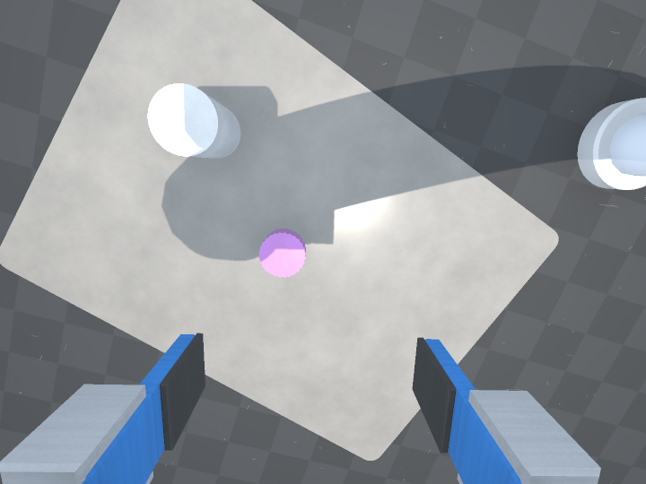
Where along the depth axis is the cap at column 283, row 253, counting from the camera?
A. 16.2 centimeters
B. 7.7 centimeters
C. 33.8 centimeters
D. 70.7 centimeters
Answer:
C
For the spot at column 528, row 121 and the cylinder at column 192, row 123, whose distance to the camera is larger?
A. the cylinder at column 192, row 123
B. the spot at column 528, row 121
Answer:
B
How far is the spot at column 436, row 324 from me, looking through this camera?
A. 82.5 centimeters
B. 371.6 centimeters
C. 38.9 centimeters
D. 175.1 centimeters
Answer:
C
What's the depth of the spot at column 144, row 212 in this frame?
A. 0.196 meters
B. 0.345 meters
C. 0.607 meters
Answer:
B
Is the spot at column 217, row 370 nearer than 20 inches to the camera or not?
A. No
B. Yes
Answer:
B
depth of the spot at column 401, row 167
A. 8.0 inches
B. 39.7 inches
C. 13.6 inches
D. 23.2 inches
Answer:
C
